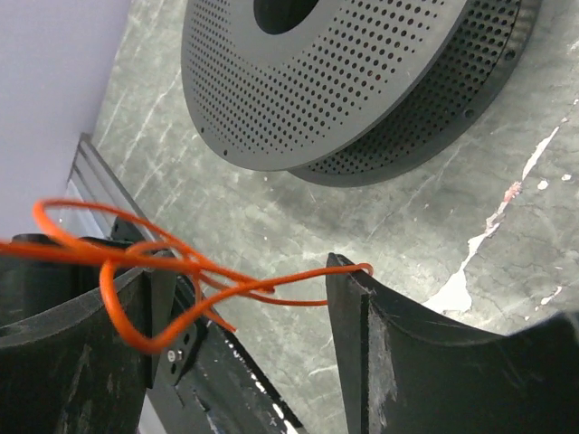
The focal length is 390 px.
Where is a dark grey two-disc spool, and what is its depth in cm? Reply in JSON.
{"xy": [336, 86], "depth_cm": 17.5}
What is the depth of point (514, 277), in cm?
17.7
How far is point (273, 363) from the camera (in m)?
0.276
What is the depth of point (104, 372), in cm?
8.6
